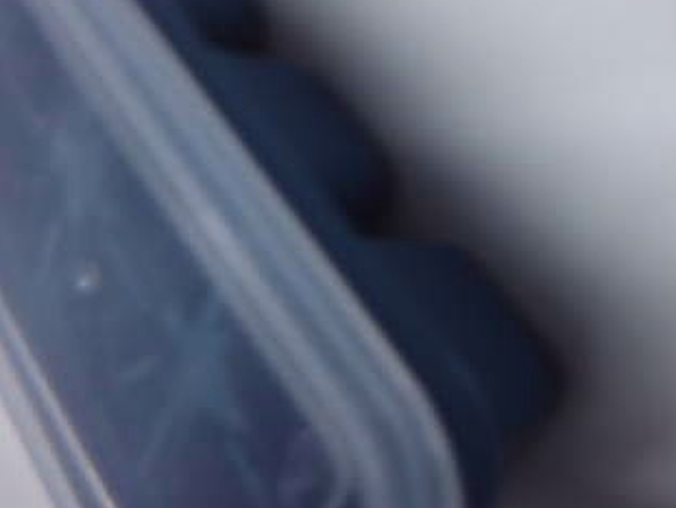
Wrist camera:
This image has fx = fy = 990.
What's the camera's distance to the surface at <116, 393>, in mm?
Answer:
141 mm
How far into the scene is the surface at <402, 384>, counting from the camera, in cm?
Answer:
9.7 cm
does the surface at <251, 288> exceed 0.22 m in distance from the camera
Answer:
no
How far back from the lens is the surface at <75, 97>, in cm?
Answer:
13.1 cm
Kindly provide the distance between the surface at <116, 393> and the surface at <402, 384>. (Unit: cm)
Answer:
5.7 cm
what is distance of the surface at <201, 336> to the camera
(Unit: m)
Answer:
0.121 m
